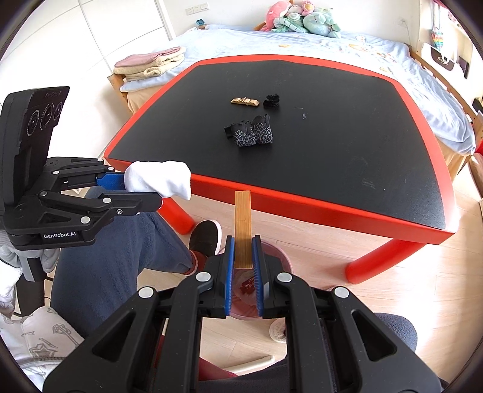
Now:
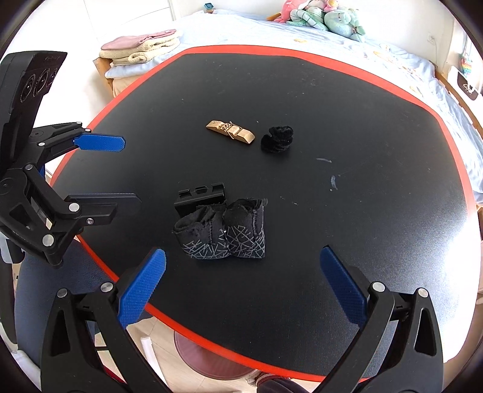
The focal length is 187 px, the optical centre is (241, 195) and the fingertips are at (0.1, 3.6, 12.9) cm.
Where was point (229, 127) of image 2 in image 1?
[244, 99]
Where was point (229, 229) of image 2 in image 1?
[254, 125]
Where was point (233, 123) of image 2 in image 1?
[246, 97]
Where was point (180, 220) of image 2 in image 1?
[228, 134]
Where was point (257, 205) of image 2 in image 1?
[265, 114]
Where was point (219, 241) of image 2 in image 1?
[250, 132]
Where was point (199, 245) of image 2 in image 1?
[241, 133]
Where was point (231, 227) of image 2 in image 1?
[255, 124]
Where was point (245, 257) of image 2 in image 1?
[263, 142]
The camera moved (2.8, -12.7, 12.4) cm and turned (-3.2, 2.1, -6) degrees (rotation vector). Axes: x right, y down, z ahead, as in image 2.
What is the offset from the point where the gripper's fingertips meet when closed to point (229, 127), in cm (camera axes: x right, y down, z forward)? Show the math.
Same point in image 1: (244, 99)
Lens distortion: too large to triangulate
Depth by eye ≈ 18.8 cm
Right of the camera ≈ -1.2 cm
Down from the camera ≈ -7.3 cm
From the fingertips = (right, down, depth) − fingertips = (-1.2, -7.3, 18.8) − (0.1, 3.6, 12.9) = (-1.3, -10.9, 5.9) cm
Between the fingers? no
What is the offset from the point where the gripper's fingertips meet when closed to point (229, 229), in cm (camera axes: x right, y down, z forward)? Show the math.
Same point in image 1: (254, 125)
Lens distortion: too large to triangulate
Depth by eye ≈ 11.3 cm
Right of the camera = (x − centre x) × depth ÷ focal length = (229 − 241) × 11.3 ÷ 187 = -0.7 cm
Down from the camera = (y − centre y) × depth ÷ focal length = (229 − 195) × 11.3 ÷ 187 = 2.1 cm
From the fingertips = (right, down, depth) − fingertips = (-0.7, 2.1, 11.3) − (0.1, 3.6, 12.9) = (-0.8, -1.5, -1.6) cm
Between the fingers? no
